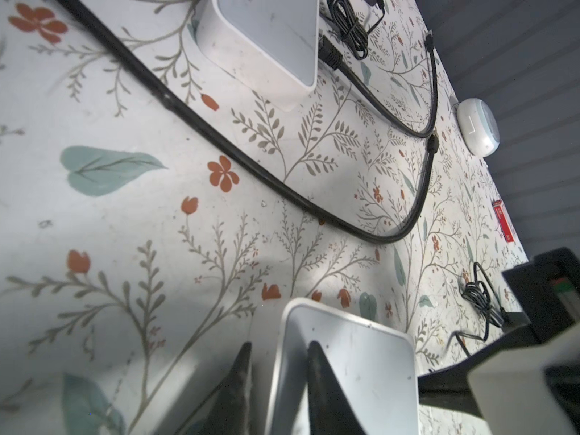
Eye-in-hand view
Relative to the camera, the surface at x=399, y=57 sits at a depth of 34.8 cm.
Relative to the camera, the surface at x=563, y=58 sits at a depth of 45.6 cm.
Relative to the camera, the surface at x=228, y=355 sits at a depth of 9.9 cm.
Relative to the camera, the surface at x=194, y=259 sits at a depth of 10.0 cm.
Relative to the camera, the surface at x=11, y=141 sits at a depth of 7.2 cm.
Relative to the camera, the surface at x=494, y=227 sits at a depth of 45.2 cm.
Relative to the camera, the surface at x=302, y=258 sits at a depth of 14.0 cm.
